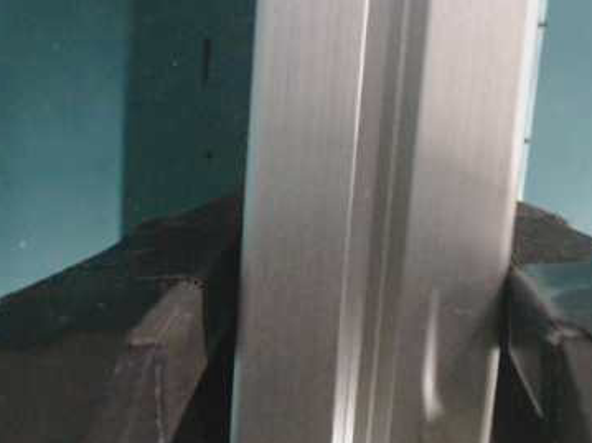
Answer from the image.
1. Tell me if the rail at column 380, row 106 is beyond 20 centimeters from the camera.
No.
2. Tell me if point column 79, row 168 is beyond 40 centimeters from the camera.
No.
3. Tell me if point column 279, row 104 is beyond 20 centimeters from the camera.
No.
4. Tell me if point column 581, row 203 is beyond 10 centimeters from the camera.
Yes.
5. Tell me if point column 307, row 234 is beyond 8 centimeters from the camera.
Yes.
